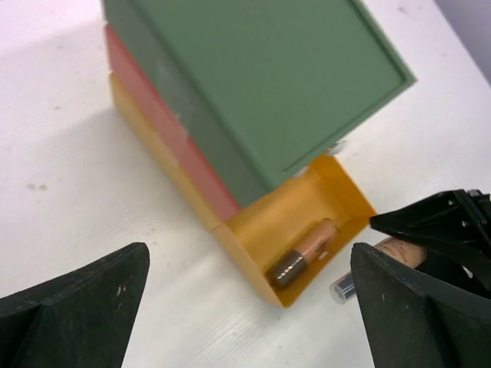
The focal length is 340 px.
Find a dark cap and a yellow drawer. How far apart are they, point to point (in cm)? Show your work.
Dark cap: pixel (288, 269), depth ~ 42.9 cm
Yellow drawer: pixel (268, 220), depth ~ 46.0 cm
Offset across the image ~ 6.6 cm
Depth offset = 46.0 - 42.9 = 3.1 cm
Straight-line distance = sqrt(offset across the image**2 + depth offset**2) = sqrt(6.6**2 + 3.1**2) = 7.3 cm
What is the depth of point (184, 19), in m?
0.23
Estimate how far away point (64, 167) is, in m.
0.39
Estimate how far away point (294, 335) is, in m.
0.44
